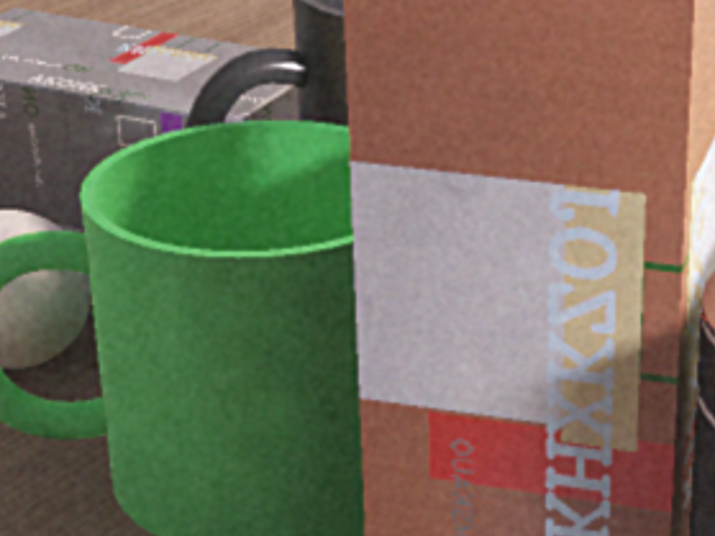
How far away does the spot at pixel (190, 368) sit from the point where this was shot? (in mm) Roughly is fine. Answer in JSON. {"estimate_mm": 496}
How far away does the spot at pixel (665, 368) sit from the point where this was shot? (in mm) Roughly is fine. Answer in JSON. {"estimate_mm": 400}
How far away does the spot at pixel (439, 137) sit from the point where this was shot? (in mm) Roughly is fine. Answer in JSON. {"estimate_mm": 396}
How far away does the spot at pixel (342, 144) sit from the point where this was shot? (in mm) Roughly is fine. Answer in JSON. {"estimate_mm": 552}
